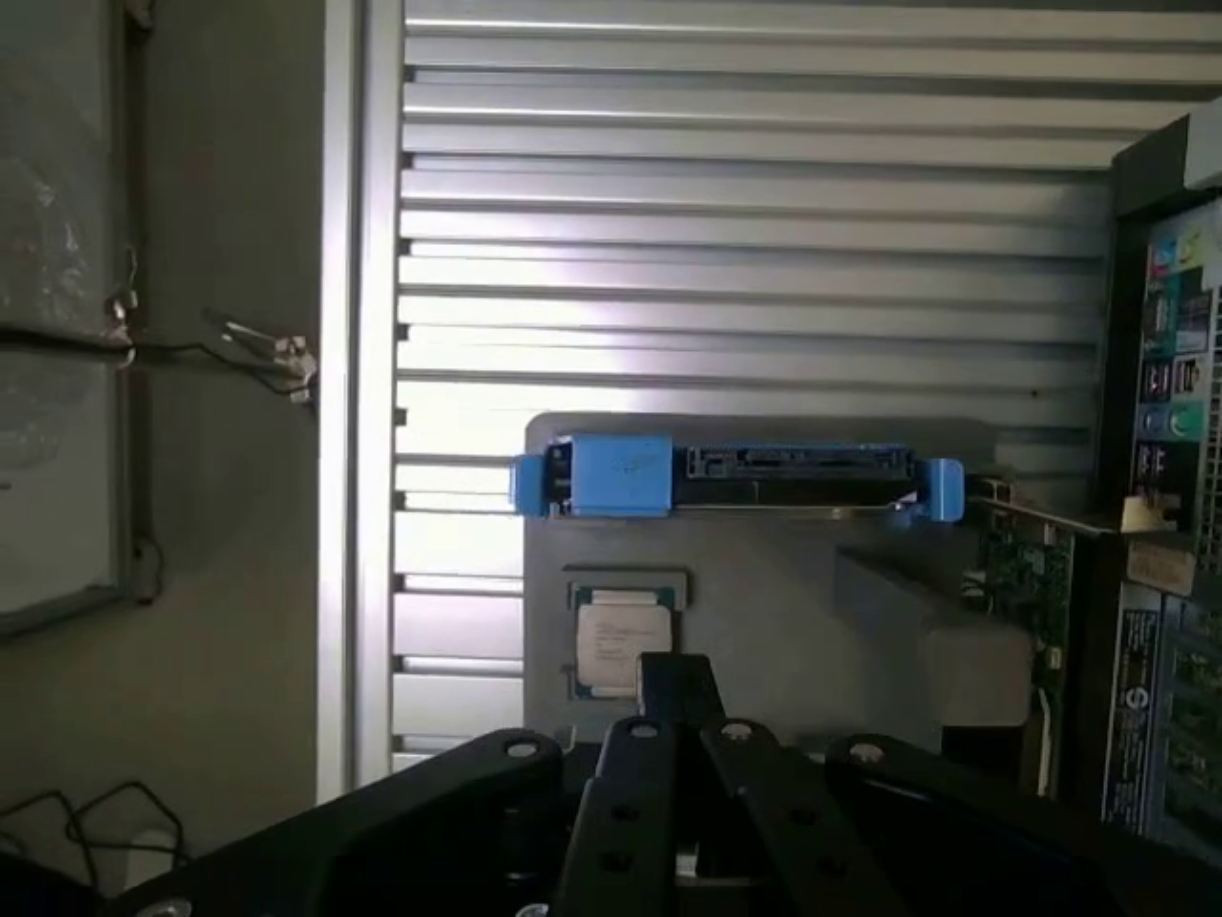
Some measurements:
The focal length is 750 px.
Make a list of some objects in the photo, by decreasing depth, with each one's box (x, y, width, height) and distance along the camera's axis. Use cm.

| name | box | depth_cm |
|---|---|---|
| black cable | [0, 321, 130, 44] | 44.7 |
| gray plastic tray | [525, 415, 470, 336] | 34.9 |
| green circuit board | [1169, 646, 53, 153] | 31.0 |
| green circuit board | [981, 512, 94, 189] | 29.0 |
| blue hard drive caddy | [512, 434, 452, 89] | 19.5 |

